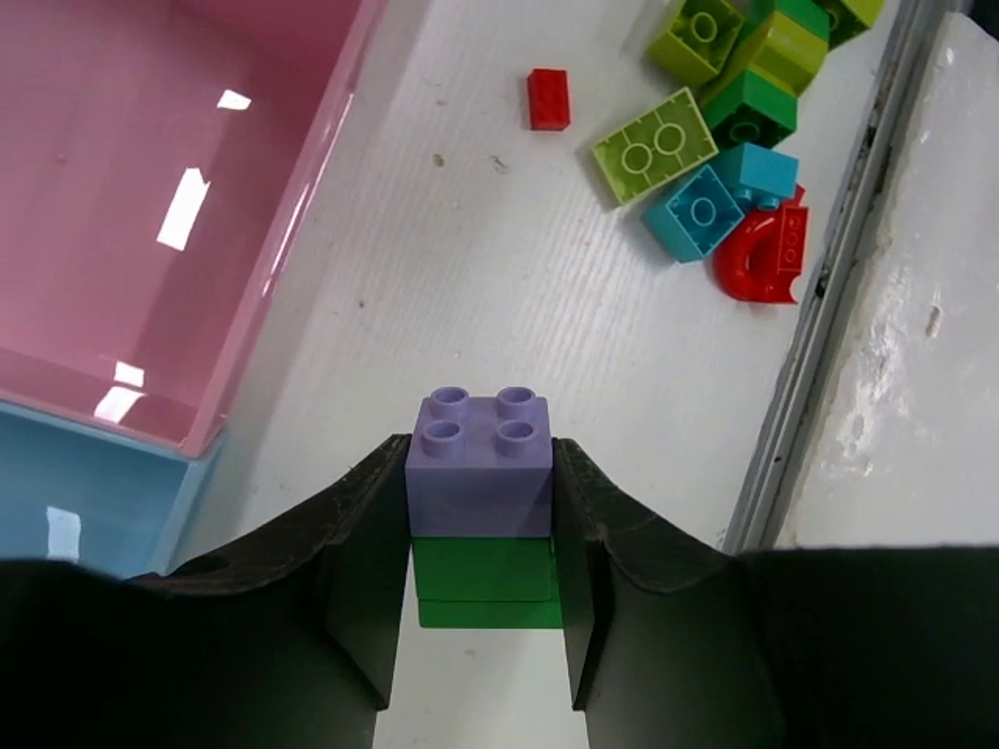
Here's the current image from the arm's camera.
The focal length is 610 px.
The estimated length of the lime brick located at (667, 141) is 5 centimetres.
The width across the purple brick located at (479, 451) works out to 3 centimetres.
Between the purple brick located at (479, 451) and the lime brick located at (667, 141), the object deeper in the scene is the lime brick.
